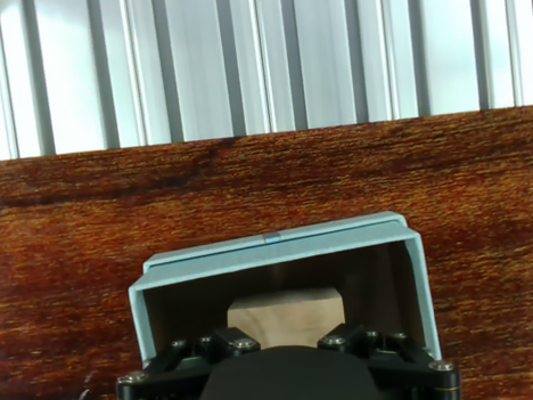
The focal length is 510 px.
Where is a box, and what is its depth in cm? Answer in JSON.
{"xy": [248, 262], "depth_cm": 25.9}
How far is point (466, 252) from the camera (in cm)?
34.1
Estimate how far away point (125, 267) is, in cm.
33.3
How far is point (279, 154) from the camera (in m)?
0.333
